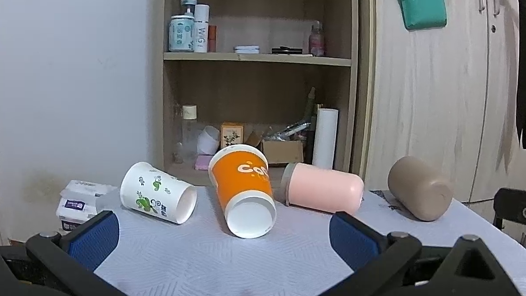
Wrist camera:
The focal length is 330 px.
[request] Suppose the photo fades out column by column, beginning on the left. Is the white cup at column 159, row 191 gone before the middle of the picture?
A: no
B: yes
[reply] B
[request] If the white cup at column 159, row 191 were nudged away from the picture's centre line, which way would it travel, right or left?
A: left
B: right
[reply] A
